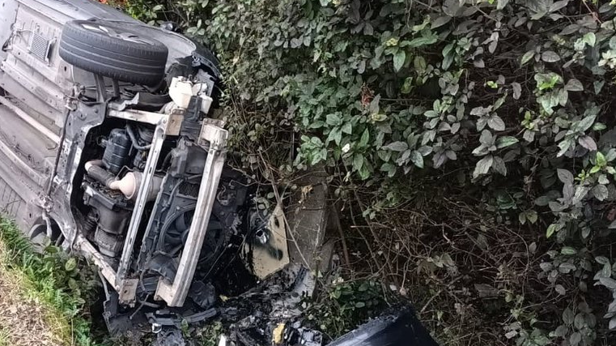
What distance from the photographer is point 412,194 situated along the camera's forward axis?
120 inches

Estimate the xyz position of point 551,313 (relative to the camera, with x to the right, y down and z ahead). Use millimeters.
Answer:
(1189, 689, 3038)

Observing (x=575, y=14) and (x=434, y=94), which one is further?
(x=434, y=94)

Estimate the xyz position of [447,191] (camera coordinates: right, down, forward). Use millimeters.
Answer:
(696, 95, 3086)

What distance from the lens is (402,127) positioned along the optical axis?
2683 mm

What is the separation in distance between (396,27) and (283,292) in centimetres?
193

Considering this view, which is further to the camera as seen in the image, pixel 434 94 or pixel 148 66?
pixel 148 66

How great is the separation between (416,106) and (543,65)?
0.60 metres

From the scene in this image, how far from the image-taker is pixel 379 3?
2590 millimetres

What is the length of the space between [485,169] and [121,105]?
2.10 metres

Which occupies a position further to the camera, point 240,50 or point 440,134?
point 240,50

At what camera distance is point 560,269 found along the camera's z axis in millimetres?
2578

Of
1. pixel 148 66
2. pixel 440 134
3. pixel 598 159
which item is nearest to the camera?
pixel 598 159

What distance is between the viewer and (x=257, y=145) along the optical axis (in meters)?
3.41

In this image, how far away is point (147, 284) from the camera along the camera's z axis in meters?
3.43

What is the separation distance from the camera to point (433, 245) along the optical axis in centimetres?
333

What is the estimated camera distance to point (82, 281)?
3571mm

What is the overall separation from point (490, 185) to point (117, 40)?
2.10 metres

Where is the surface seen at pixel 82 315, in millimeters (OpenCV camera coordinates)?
(-1346, 850, 3445)

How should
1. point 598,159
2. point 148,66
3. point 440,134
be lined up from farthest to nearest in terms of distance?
1. point 148,66
2. point 440,134
3. point 598,159

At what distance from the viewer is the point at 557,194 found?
8.18ft

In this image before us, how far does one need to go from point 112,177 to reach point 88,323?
870 mm

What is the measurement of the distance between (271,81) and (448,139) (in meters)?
1.11
